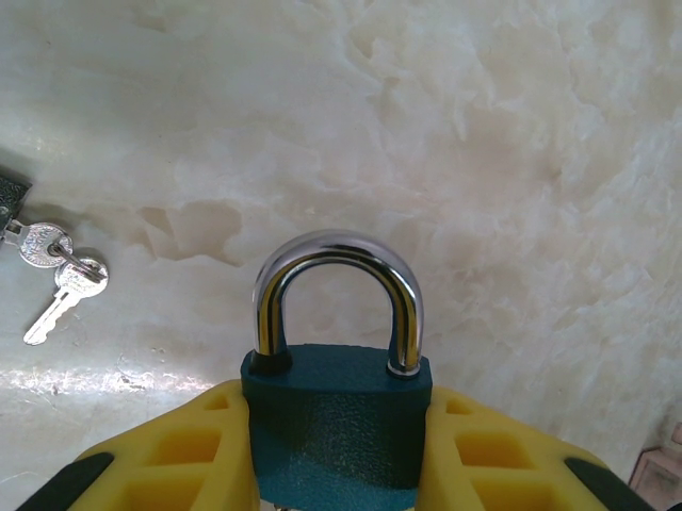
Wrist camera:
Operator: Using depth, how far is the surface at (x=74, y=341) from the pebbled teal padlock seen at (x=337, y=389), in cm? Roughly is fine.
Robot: About 14 cm.
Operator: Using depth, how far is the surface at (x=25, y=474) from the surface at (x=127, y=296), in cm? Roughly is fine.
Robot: About 8 cm.
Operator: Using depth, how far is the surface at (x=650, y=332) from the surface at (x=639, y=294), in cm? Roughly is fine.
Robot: About 5 cm.
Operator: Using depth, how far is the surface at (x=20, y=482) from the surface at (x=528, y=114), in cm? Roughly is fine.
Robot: About 30 cm.
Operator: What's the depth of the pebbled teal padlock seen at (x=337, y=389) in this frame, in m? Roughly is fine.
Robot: Its depth is about 0.08 m.
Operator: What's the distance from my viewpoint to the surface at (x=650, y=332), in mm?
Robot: Its depth is about 376 mm.
